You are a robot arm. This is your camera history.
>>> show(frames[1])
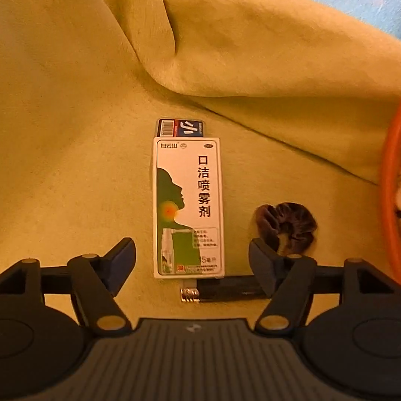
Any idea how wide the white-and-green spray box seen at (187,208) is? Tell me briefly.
The white-and-green spray box seen at (187,208): about 5.4 cm.
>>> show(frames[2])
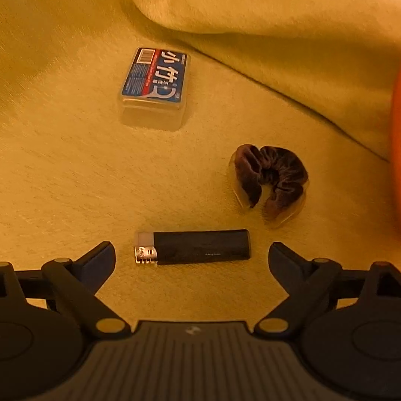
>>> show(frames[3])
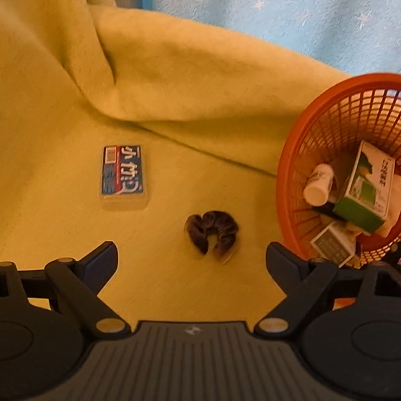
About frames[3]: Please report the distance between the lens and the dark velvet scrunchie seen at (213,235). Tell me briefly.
Maybe 31.7 cm.
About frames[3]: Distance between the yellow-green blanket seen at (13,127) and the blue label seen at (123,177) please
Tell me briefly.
Looks like 14.2 cm.
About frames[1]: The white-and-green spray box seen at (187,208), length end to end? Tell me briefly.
Roughly 11.4 cm.
